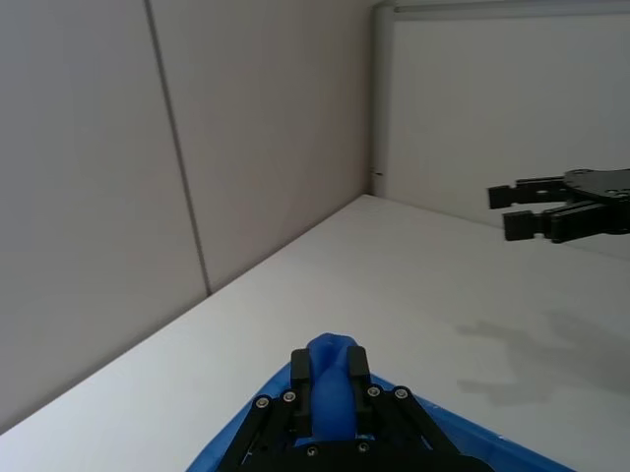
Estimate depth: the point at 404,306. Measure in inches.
About 20.4 in
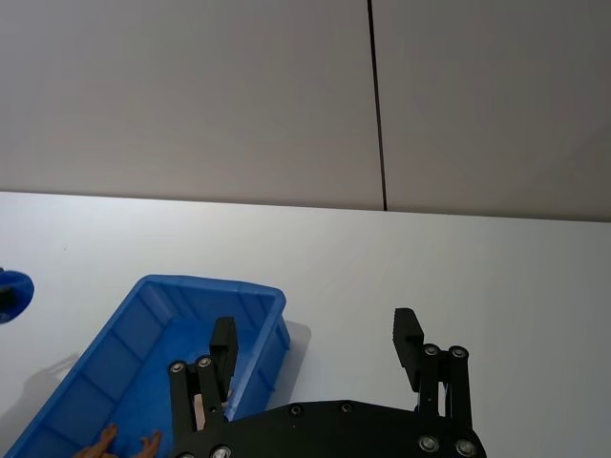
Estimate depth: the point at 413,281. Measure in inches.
About 17.2 in
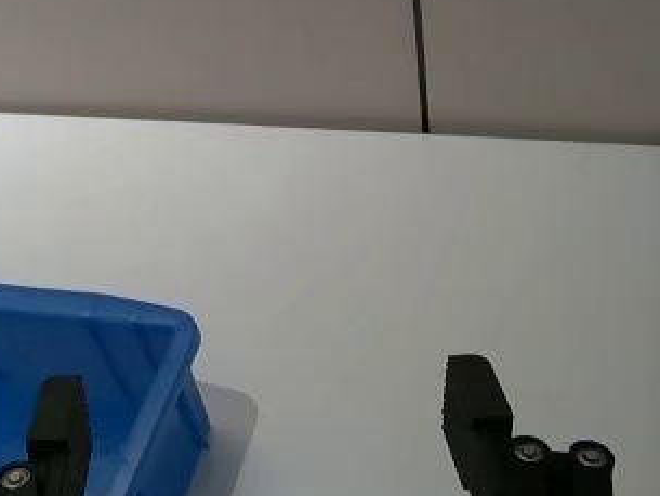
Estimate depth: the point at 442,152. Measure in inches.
About 20.9 in
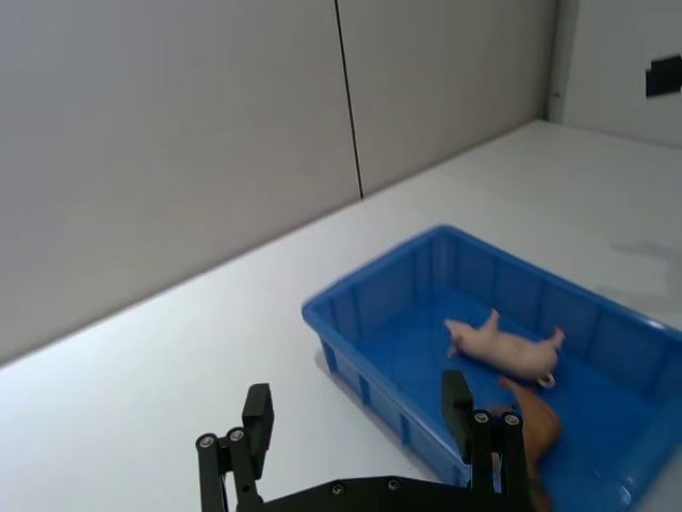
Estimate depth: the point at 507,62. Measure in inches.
About 28.0 in
